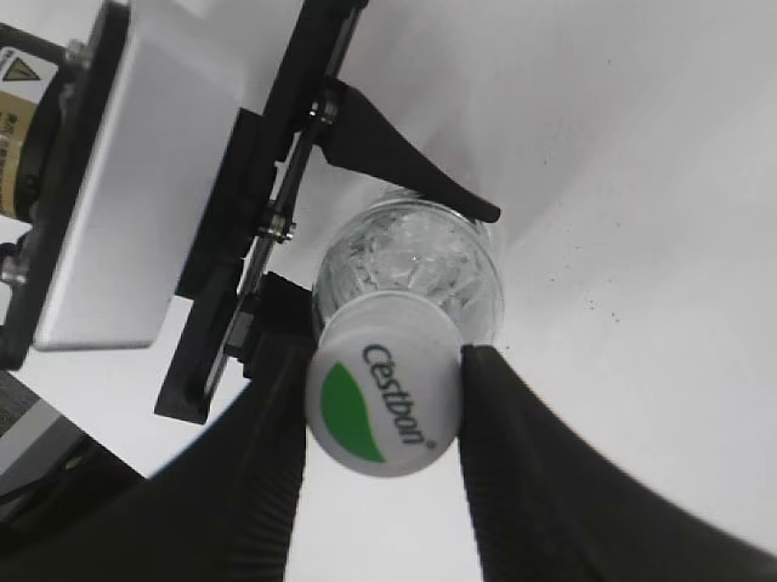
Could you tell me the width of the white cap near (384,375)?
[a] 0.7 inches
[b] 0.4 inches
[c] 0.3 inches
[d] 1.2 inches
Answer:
d
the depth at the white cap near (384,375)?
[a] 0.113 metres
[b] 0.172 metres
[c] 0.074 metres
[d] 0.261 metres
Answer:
a
